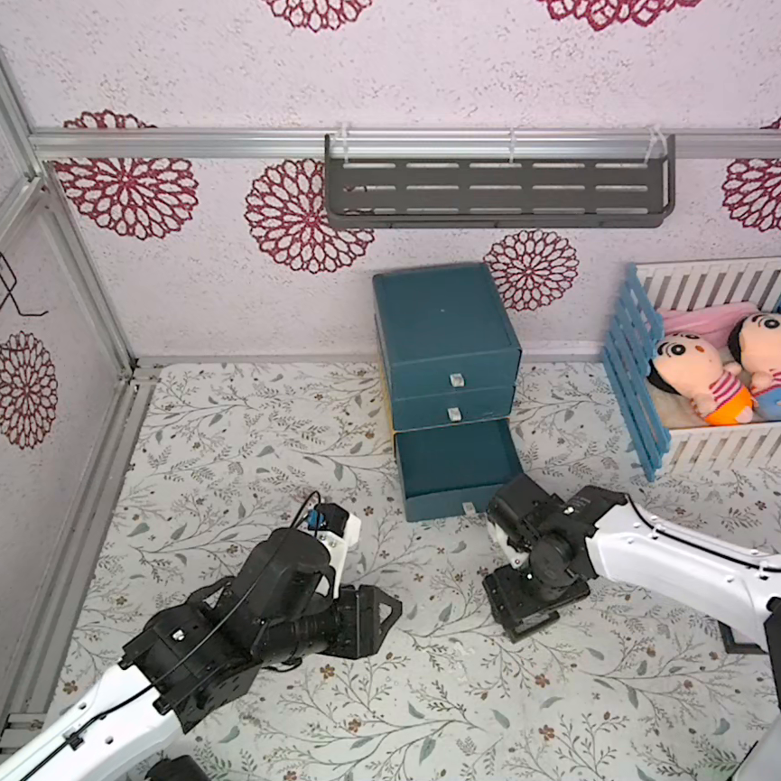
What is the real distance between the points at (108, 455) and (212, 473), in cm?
19.5
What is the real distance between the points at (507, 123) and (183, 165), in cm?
47.8
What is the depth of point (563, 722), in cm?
83.9
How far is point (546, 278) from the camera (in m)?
1.174
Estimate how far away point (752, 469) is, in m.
1.085
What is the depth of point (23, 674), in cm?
92.9
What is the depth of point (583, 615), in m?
0.929
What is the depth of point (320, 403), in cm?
118.0
